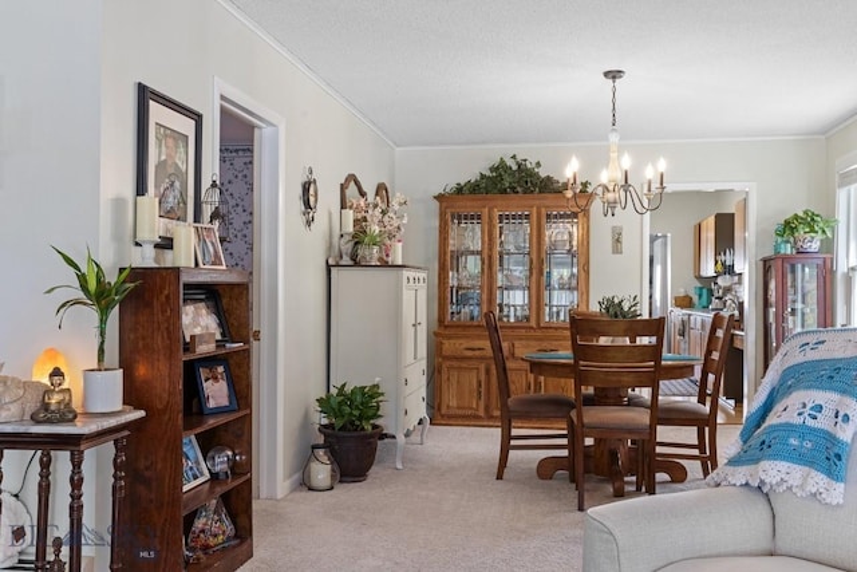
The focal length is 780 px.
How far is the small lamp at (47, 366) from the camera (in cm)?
259.6
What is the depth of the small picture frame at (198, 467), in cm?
306.3
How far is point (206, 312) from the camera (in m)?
3.176
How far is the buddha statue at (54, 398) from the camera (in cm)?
236.1
